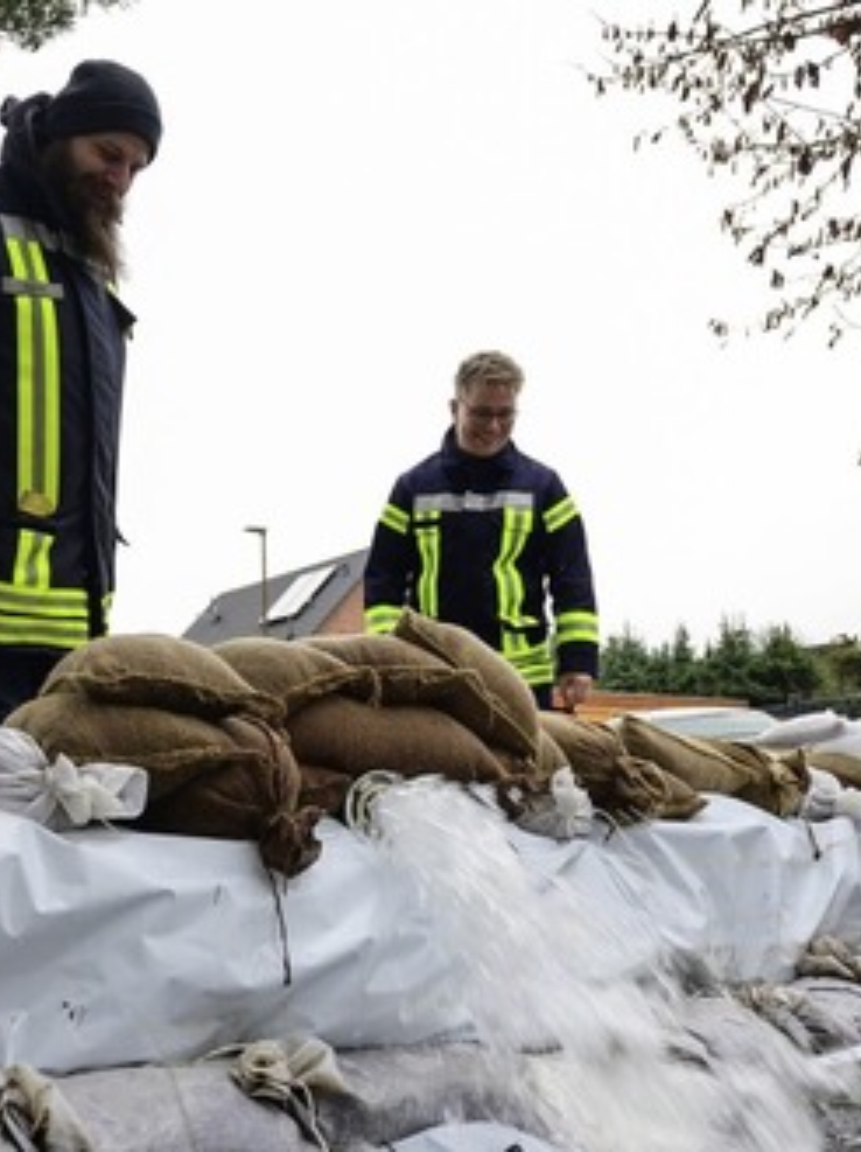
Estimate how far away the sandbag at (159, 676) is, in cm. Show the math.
Opposite edges: (47, 681), (278, 712)
Real size ~ 32.1 cm
Size in the image = sqrt((278 - 47)**2 + (712 - 681)**2) = 233 px
Focal length ~ 1570 px
Depth = focal length * real size / size in the image = 1570 * 32.1 / 233 = 216.3 cm
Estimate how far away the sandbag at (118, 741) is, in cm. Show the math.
Opposite edges: (12, 716), (252, 760)
Real size ~ 32.8 cm
Size in the image = sqrt((252 - 12)**2 + (760 - 716)**2) = 244 px
Depth = focal length * real size / size in the image = 1570 * 32.8 / 244 = 211.0 cm
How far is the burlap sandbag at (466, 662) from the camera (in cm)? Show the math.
Opposite edges: (402, 615), (539, 734)
Real size ~ 31.0 cm
Size in the image = sqrt((539 - 402)**2 + (734 - 615)**2) = 181 px
Depth = focal length * real size / size in the image = 1570 * 31.0 / 181 = 268.9 cm
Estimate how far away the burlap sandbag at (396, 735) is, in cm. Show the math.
Opposite edges: (286, 729), (501, 755)
Real size ~ 34.0 cm
Size in the image = sqrt((501 - 286)**2 + (755 - 729)**2) = 217 px
Depth = focal length * real size / size in the image = 1570 * 34.0 / 217 = 246.0 cm
